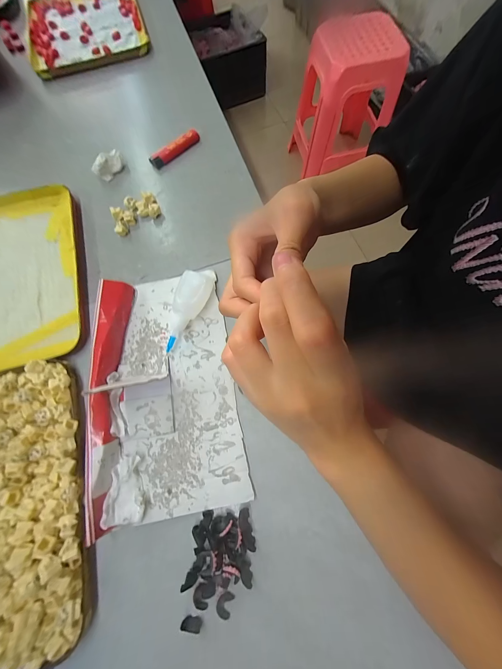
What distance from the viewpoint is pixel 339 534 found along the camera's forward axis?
20.3cm

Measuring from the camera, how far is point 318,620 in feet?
0.638

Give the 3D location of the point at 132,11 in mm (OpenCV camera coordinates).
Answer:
(-218, -597, 439)

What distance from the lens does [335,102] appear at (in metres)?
0.916

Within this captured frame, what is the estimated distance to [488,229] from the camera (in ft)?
0.678

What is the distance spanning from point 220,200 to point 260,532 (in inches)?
14.51

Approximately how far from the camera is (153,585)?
0.651ft

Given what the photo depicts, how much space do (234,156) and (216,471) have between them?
1.293 feet

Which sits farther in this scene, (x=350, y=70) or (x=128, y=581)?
(x=350, y=70)

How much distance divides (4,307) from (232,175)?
0.324 meters

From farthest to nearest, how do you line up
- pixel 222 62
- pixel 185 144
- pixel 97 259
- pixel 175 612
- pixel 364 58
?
pixel 222 62, pixel 364 58, pixel 185 144, pixel 97 259, pixel 175 612

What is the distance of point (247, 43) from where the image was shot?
4.140 ft

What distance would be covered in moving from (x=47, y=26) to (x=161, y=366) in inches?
26.45

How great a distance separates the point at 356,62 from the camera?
0.845m

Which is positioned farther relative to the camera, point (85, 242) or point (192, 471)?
point (85, 242)

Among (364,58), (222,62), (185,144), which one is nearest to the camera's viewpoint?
(185,144)

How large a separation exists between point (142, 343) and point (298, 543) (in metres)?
0.241

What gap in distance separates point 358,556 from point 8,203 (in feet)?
1.817

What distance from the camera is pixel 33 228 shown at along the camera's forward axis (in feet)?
0.993

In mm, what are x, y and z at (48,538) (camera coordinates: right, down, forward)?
(-164, 165, 192)

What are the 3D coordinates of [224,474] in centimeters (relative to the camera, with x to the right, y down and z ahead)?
(-2.5, 12.9, 21.9)

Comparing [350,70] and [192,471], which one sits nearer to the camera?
[192,471]

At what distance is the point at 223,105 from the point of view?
135.8 centimetres
